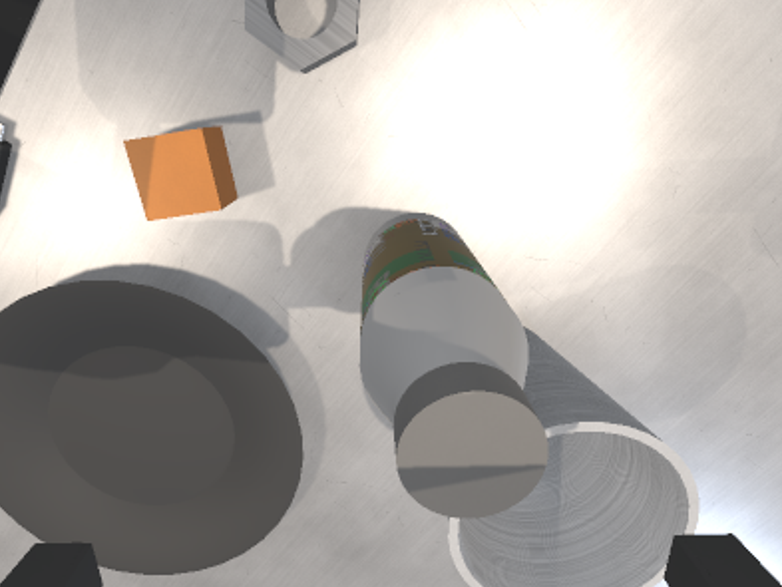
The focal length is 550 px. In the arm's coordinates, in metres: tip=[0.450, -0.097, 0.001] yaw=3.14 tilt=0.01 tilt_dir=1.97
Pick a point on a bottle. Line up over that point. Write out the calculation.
Bottle: at (458, 404)
Spot straight below the gripper: (375, 383)
Offset right in the picture ≈ 0.015 m
Offset up in the picture ≈ 0.025 m (measured in the arm's xy plane; from this camera angle, the point appears below the landing spot)
Picture right, in the arm's axes = (cos(yaw), sin(yaw)) = (cos(3.14), sin(3.14)) = (-1.000, 0.002)
Picture up, in the arm's axes = (-sin(yaw), cos(yaw)) = (-0.002, -1.000)
Move = offset right × picture right + offset up × picture up = 0.015 × (-1.000, 0.002) + 0.025 × (-0.002, -1.000) = (-0.015, -0.025) m
Target = tip + move = (0.450, -0.097) + (-0.015, -0.025) = (0.435, -0.122) m
Length of the move = √((-0.015)² + (-0.025)²) = 0.029 m
Lined up to begin with (within 0.02 m)? 0.029 ≥ 0.02, so no
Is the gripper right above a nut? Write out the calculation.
Nut: at (297, 50)
Spot straight below the gripper: (375, 383)
Offset right in the picture ≈ -0.025 m
Offset up in the picture ≈ 0.097 m
Picture right, in the arm's axes = (cos(yaw), sin(yaw)) = (cos(3.14), sin(3.14)) = (-1.000, 0.002)
Picture up, in the arm's axes = (-sin(yaw), cos(yaw)) = (-0.002, -1.000)
Move = offset right × picture right + offset up × picture up = -0.025 × (-1.000, 0.002) + 0.097 × (-0.002, -1.000) = (0.025, -0.097) m
Target = tip + move = (0.450, -0.097) + (0.025, -0.097) = (0.475, -0.194) m
Length of the move = √(0.025² + (-0.097)²) = 0.100 m
Lined up (within 0.02 m)? 0.100 ≥ 0.02, so no
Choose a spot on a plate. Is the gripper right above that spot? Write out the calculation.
Plate: at (130, 426)
Spot straight below the gripper: (375, 383)
Offset right in the picture ≈ -0.122 m
Offset up in the picture ≈ -0.064 m
Picture right, in the arm's axes = (cos(yaw), sin(yaw)) = (cos(3.14), sin(3.14)) = (-1.000, 0.002)
Picture up, in the arm's axes = (-sin(yaw), cos(yaw)) = (-0.002, -1.000)
Move = offset right × picture right + offset up × picture up = -0.122 × (-1.000, 0.002) + (-0.064) × (-0.002, -1.000) = (0.122, 0.064) m
Target = tip + move = (0.450, -0.097) + (0.122, 0.064) = (0.572, -0.033) m
Length of the move = √(0.122² + 0.064²) = 0.138 m
Lined up (within 0.02 m)? 0.138 ≥ 0.02, so no
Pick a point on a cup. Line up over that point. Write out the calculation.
Cup: at (580, 506)
Spot straight below the gripper: (375, 383)
Offset right in the picture ≈ 0.077 m
Offset up in the picture ≈ -0.065 m
Picture right, in the arm's axes = (cos(yaw), sin(yaw)) = (cos(3.14), sin(3.14)) = (-1.000, 0.002)
Picture up, in the arm's axes = (-sin(yaw), cos(yaw)) = (-0.002, -1.000)
Move = offset right × picture right + offset up × picture up = 0.077 × (-1.000, 0.002) + (-0.065) × (-0.002, -1.000) = (-0.077, 0.065) m
Target = tip + move = (0.450, -0.097) + (-0.077, 0.065) = (0.373, -0.032) m
Length of the move = √((-0.077)² + 0.065²) = 0.101 m
Lined up to begin with (within 0.02 m)? 0.101 ≥ 0.02, so no
